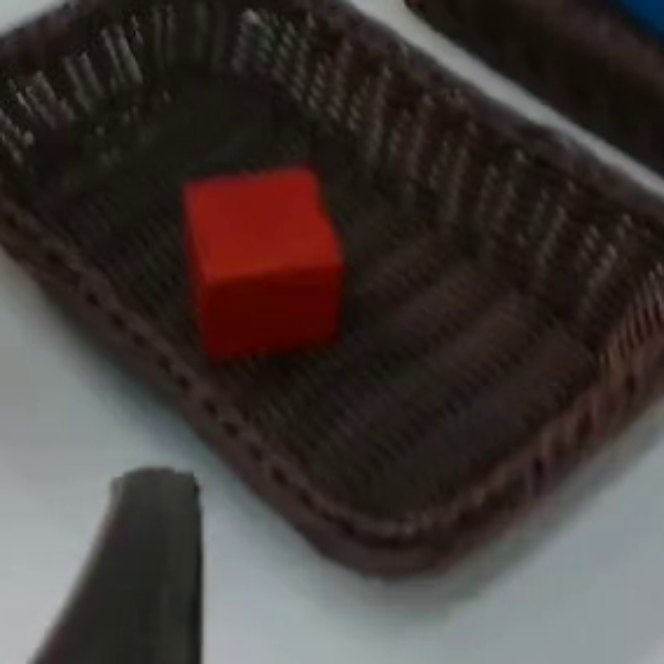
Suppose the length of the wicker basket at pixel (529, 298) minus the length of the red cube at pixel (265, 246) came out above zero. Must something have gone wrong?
No

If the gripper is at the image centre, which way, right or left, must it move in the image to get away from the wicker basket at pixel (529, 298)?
Left

